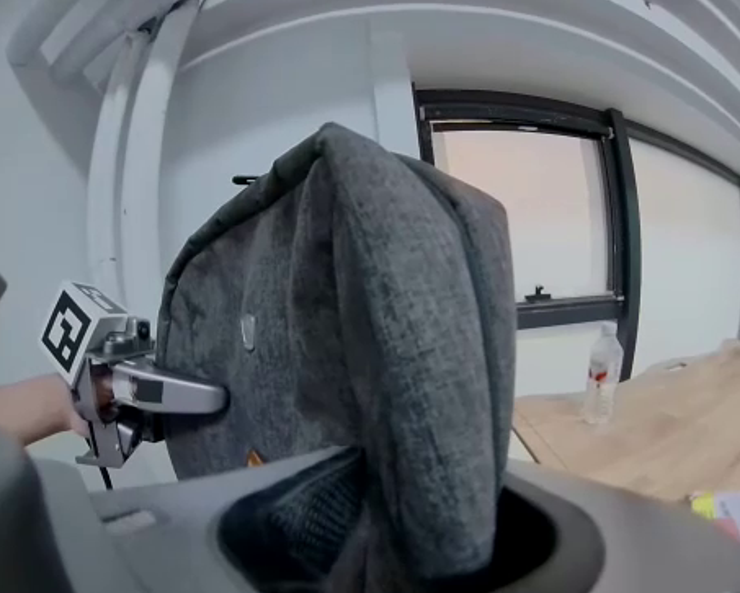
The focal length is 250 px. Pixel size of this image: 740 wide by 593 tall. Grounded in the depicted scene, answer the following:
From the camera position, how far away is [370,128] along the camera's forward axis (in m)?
0.593

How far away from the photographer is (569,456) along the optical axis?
310mm

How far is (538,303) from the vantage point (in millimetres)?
836

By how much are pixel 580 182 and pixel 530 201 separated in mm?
286

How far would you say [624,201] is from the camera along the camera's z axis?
0.701 metres

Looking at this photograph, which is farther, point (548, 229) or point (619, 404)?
point (548, 229)

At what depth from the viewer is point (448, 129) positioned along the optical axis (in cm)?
82.0

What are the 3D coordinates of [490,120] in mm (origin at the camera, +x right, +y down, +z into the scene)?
(430, -691, 783)

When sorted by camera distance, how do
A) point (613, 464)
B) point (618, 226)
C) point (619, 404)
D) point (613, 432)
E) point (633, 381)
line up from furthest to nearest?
point (618, 226), point (633, 381), point (619, 404), point (613, 432), point (613, 464)

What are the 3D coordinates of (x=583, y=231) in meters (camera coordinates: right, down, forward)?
(0.885, -0.309, 0.808)

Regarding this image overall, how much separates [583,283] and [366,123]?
1.021 meters

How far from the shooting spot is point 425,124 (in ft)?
2.677

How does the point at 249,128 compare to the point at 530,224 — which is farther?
the point at 530,224

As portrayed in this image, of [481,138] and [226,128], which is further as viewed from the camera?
[481,138]

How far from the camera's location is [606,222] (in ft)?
2.573

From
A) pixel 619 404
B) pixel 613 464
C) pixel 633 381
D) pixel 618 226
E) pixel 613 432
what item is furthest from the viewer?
pixel 618 226

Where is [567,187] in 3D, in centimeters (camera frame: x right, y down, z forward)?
(79.3, -48.7, 80.1)

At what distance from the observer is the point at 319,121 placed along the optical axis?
607 mm

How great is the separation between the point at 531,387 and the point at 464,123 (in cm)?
112.1

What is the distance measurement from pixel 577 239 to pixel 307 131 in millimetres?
1058

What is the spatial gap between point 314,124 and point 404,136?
244mm

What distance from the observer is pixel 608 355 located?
0.350 metres

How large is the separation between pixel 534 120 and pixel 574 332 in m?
0.899
